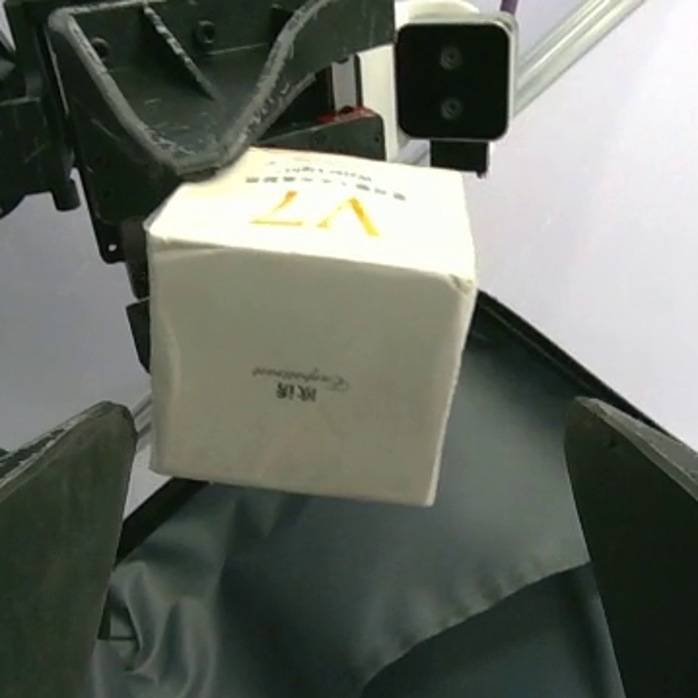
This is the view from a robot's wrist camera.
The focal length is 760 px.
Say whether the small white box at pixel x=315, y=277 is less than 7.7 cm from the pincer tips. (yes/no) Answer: Yes.
